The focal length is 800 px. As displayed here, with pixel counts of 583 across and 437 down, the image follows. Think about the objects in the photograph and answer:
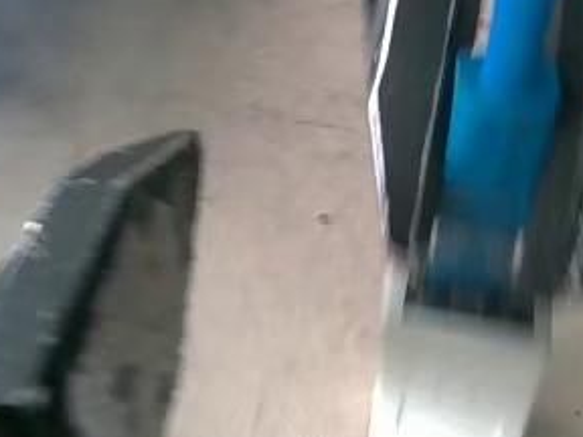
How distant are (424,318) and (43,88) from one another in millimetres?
107

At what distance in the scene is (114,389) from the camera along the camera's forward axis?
7.1 cm

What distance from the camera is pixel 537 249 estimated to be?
2.94 inches

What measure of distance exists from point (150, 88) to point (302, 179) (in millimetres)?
37

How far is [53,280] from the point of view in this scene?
0.224 ft

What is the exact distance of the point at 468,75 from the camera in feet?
0.235

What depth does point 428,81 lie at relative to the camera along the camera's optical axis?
0.241ft

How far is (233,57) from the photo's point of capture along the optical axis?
0.161 meters

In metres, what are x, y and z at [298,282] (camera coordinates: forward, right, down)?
(0.135, 0.001, 0.010)

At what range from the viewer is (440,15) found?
0.073 metres

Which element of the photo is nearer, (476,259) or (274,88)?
(476,259)

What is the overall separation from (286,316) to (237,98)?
0.046 m

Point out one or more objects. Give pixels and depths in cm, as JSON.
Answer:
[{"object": "white coupler", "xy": [456, 405], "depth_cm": 9.6}]

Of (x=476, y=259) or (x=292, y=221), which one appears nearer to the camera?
(x=476, y=259)

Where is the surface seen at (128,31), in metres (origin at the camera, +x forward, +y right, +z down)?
(0.166, -0.034, -0.039)

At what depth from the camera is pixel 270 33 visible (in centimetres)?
16.3

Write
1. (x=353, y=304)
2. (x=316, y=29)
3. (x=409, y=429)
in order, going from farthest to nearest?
(x=316, y=29) > (x=353, y=304) > (x=409, y=429)

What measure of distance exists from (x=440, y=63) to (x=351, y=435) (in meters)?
0.069
